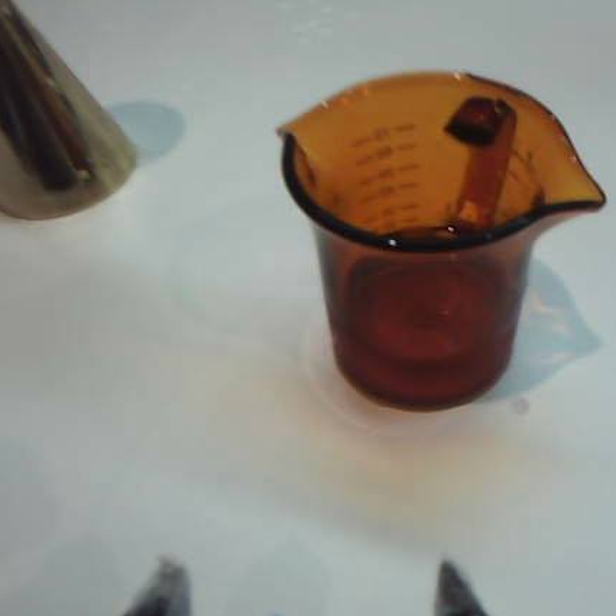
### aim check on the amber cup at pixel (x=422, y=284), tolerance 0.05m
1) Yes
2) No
1

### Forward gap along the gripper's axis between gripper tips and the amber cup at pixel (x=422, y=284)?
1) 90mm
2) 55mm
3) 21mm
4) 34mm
2

